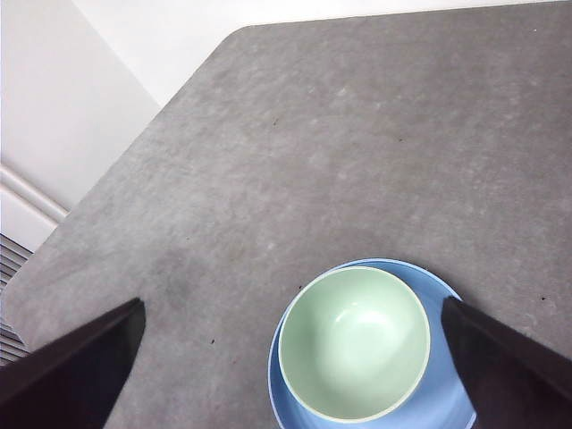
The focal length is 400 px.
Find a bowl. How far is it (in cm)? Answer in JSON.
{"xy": [354, 341], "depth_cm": 40.1}
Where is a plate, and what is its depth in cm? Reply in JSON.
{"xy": [440, 404], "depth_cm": 34.5}
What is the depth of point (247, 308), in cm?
48.1
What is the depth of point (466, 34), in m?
0.61
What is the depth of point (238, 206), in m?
0.60
